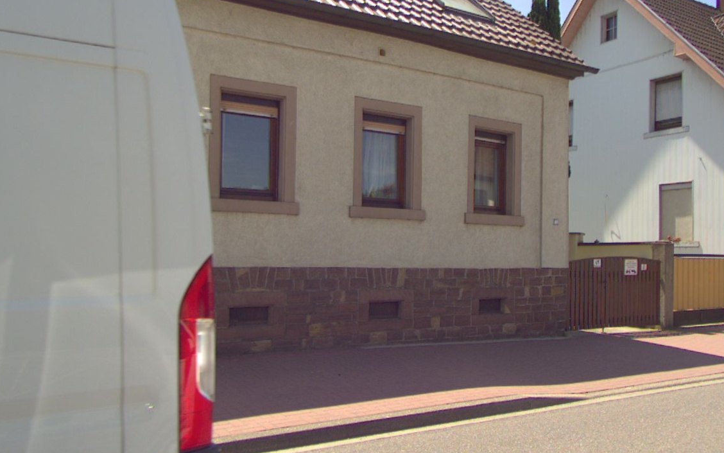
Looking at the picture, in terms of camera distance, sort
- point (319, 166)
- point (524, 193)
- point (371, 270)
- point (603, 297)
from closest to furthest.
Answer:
point (319, 166)
point (371, 270)
point (524, 193)
point (603, 297)

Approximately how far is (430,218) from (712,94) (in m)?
11.0

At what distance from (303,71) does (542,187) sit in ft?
32.0

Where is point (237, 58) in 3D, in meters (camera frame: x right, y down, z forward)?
(-0.42, -0.54, 2.13)

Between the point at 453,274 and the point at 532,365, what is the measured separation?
240 centimetres

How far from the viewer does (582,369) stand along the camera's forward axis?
797cm

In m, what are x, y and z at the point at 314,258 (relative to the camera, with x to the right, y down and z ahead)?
(-0.17, 0.11, 2.20)

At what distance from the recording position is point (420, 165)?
32.6ft

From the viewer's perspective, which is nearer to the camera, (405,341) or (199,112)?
(199,112)

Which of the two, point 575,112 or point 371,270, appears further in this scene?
point 575,112

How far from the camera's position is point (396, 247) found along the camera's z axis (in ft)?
31.7

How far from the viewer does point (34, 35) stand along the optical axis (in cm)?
177

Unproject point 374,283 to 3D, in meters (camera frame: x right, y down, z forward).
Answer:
(0.17, 0.81, 9.36)

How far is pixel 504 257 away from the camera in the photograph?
1089cm

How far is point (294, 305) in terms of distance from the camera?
2134 millimetres

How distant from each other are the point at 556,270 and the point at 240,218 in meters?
10.3

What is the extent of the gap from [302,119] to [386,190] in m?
8.16

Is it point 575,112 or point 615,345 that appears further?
point 575,112

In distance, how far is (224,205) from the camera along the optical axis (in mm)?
2051

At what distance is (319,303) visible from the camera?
89.9 inches

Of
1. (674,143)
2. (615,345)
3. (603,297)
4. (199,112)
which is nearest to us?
(199,112)

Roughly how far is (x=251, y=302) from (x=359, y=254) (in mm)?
7236

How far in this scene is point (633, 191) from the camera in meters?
18.7
